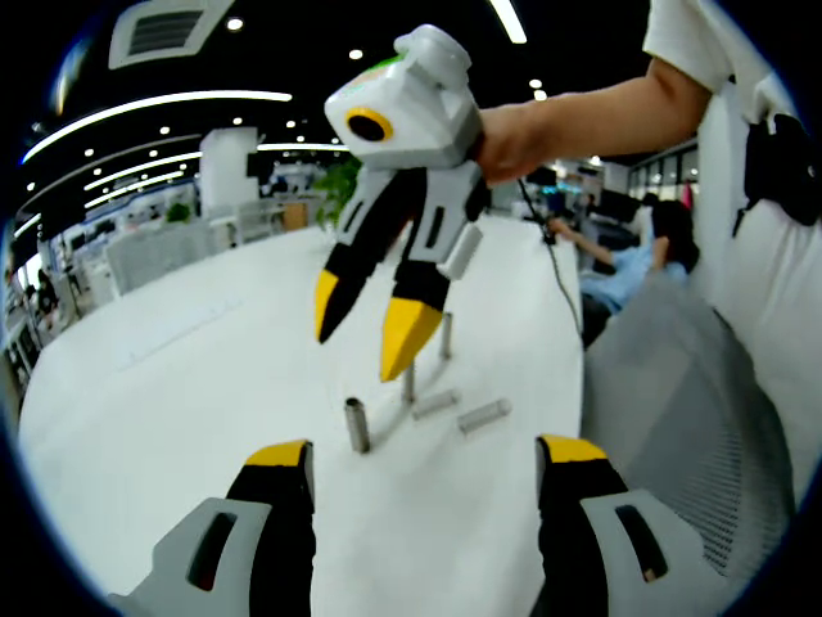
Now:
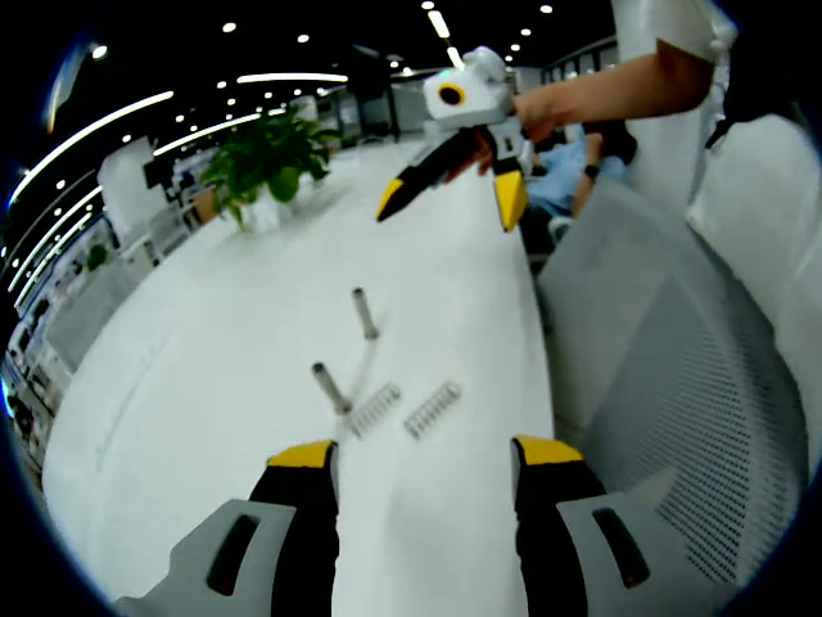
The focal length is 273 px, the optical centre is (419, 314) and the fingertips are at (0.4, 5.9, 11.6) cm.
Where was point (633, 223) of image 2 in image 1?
[666, 308]
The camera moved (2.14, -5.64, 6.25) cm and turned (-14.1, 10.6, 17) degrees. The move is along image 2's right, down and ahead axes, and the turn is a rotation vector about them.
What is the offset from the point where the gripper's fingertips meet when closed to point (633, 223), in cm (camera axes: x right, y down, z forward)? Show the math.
Same point in image 1: (666, 308)
Lens distortion: too large to triangulate
Depth ≈ 17.9 cm
Right of the camera ≈ 19.3 cm
Down from the camera ≈ -8.3 cm
From the fingertips = (right, down, depth) - fingertips = (19.3, -8.3, 17.9) - (0.4, 5.9, 11.6) = (18.9, -14.2, 6.3) cm
Between the fingers? no
